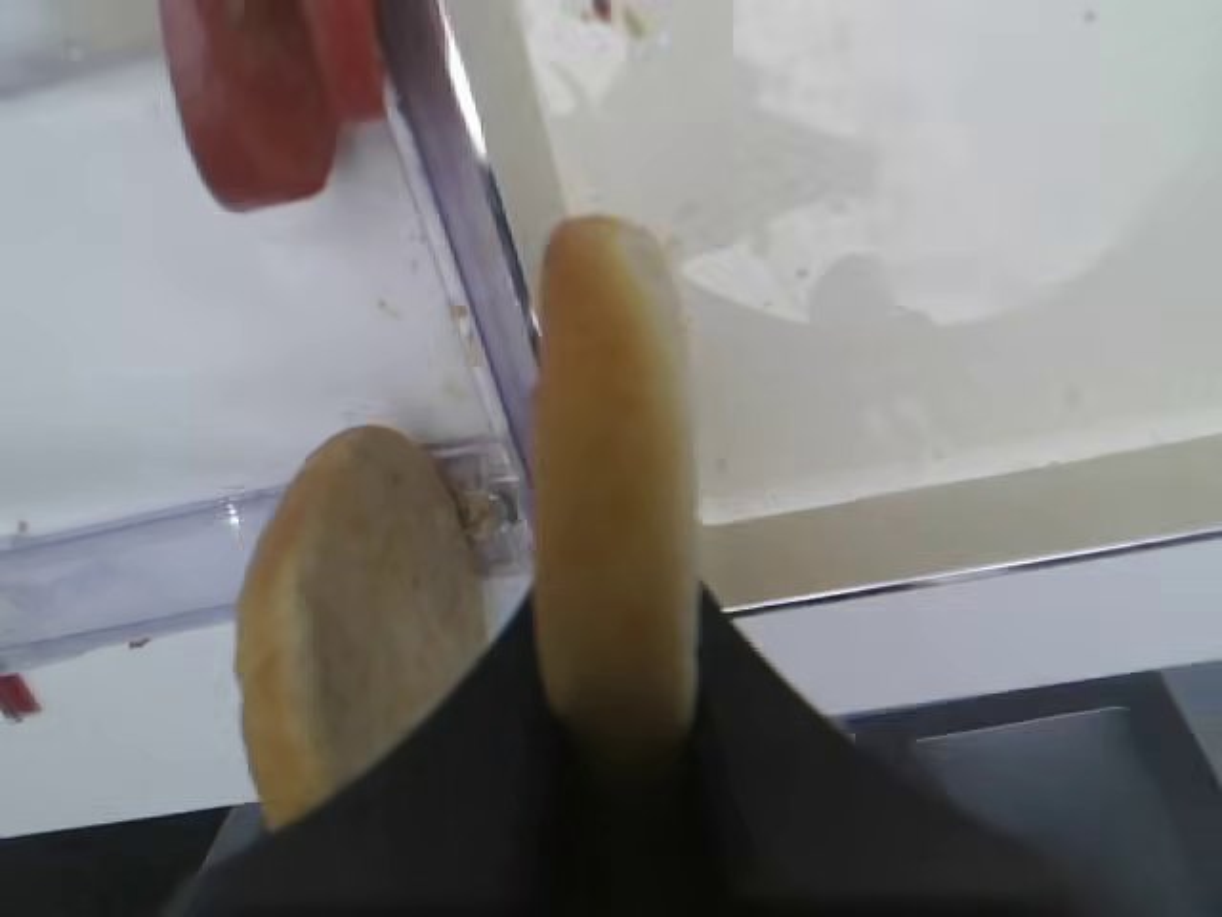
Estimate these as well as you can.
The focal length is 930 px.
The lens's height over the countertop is 19.9 centimeters.
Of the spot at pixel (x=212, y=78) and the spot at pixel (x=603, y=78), the spot at pixel (x=603, y=78) is lower.
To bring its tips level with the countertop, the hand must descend 10.4 centimeters.
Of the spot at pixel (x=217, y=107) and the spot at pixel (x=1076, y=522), the spot at pixel (x=217, y=107) is higher.
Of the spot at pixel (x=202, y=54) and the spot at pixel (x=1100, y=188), the spot at pixel (x=1100, y=188) is lower.
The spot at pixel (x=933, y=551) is 1.9 centimeters above the countertop.
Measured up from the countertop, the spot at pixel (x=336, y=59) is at 5.0 centimeters.
